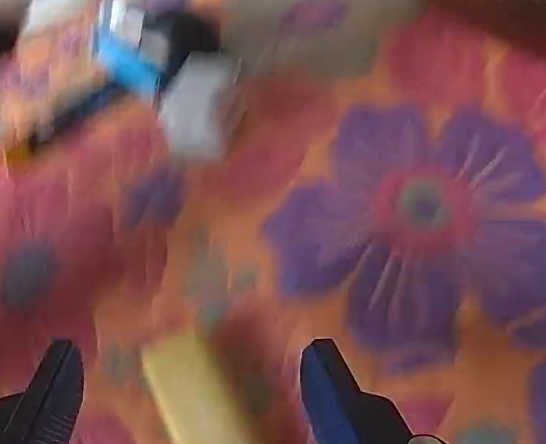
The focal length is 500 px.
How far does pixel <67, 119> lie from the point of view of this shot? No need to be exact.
About 24 cm
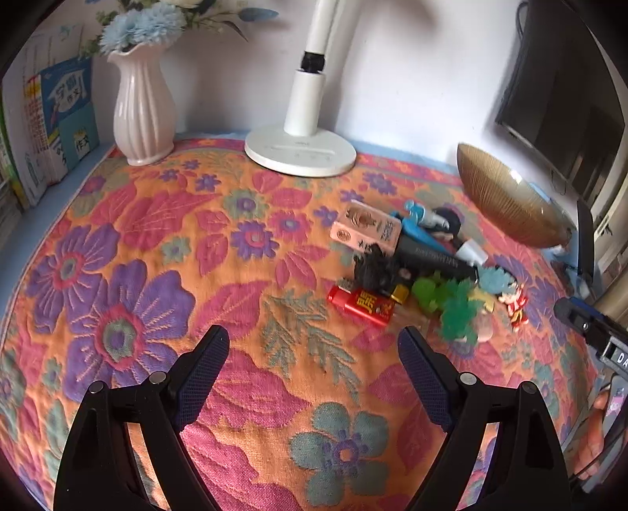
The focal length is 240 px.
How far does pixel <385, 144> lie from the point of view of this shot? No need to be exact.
About 43 cm
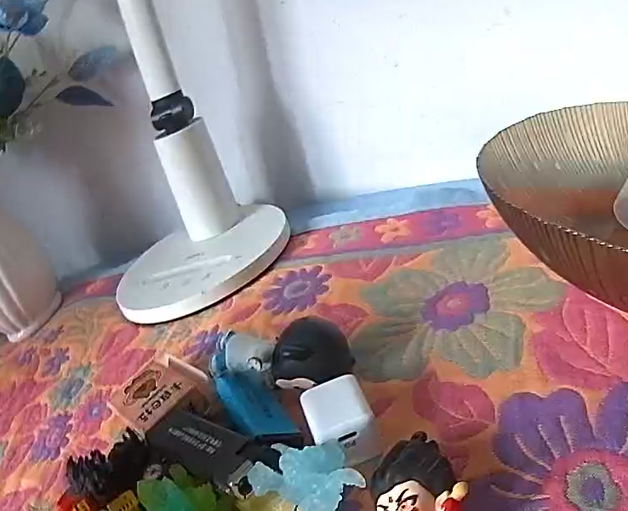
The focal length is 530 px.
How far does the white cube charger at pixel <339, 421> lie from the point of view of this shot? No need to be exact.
About 20 cm
